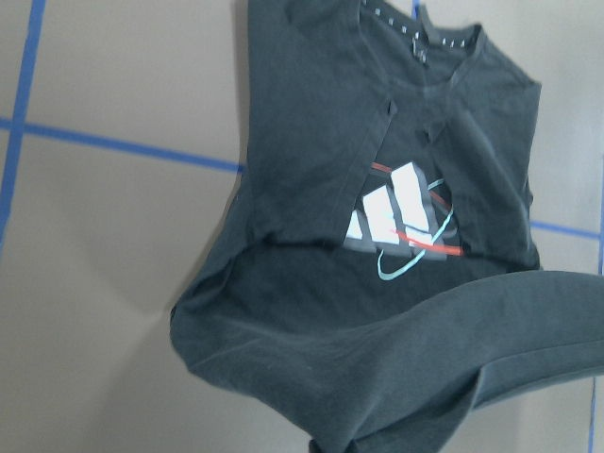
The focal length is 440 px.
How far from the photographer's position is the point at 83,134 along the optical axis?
1.287 feet

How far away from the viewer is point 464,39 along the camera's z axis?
578 mm

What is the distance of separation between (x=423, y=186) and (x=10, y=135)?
0.435m

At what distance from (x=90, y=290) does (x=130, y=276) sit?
35mm

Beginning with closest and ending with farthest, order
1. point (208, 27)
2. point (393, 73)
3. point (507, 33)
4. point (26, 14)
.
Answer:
point (26, 14) < point (208, 27) < point (393, 73) < point (507, 33)

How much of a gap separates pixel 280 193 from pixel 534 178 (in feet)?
1.316

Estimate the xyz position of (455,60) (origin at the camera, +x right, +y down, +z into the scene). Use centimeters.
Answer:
(19.9, -21.9, 57.2)

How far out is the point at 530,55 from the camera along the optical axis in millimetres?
638

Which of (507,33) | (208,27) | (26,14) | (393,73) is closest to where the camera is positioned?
(26,14)

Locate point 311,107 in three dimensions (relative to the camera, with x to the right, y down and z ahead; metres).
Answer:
(0.010, -0.134, 0.483)

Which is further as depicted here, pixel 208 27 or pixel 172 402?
pixel 208 27

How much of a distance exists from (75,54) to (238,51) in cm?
15.3

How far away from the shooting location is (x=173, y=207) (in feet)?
1.385

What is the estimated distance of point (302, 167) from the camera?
47.3 cm

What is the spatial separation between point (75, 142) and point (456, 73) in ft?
1.494

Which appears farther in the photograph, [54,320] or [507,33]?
[507,33]

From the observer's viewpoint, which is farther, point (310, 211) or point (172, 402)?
point (310, 211)

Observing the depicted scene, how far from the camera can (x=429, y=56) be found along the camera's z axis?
550 mm

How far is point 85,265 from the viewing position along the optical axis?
0.390 m

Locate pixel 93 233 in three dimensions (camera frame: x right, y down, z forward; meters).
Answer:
(-0.187, 0.004, 0.393)

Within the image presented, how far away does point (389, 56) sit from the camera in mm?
525

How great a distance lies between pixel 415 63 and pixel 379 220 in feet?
0.659

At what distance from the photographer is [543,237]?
638 millimetres
